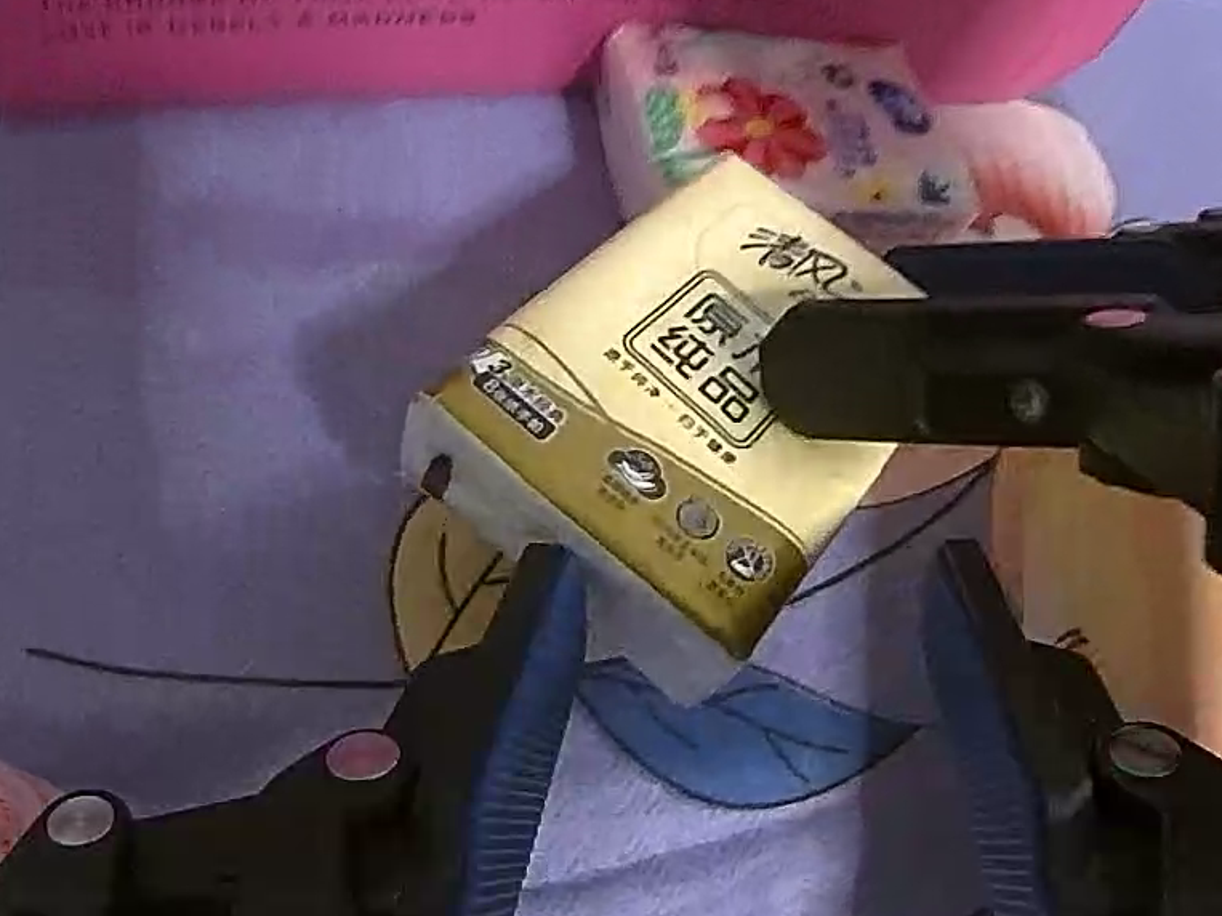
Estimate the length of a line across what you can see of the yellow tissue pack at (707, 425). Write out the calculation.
True size ≈ 5.0 cm
Opposite edges: (556, 282), (829, 539)
Apparent size = √((829 − 556)² + (539 − 282)²) = 375 px
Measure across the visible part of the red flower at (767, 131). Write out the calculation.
True size ≈ 2.8 cm
Opposite edges: (700, 100), (821, 157)
Apparent size = √((821 − 700)² + (157 − 100)²) = 134 px
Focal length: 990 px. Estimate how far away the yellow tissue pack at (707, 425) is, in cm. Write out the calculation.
Depth = focal length × true size ÷ apparent size = 990 × 5.0 ÷ 375 = 13.2 cm
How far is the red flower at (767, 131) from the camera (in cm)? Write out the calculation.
Depth = focal length × true size ÷ apparent size = 990 × 2.8 ÷ 134 = 20.7 cm
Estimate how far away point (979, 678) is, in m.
0.092
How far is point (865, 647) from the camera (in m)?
0.171
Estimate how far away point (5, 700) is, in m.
0.112
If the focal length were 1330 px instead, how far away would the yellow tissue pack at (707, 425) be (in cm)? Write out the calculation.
Depth = focal length × true size ÷ apparent size = 1330 × 5.0 ÷ 375 = 17.7 cm
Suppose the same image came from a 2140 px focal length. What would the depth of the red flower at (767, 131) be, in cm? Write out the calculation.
Depth = focal length × true size ÷ apparent size = 2140 × 2.8 ÷ 134 = 44.7 cm
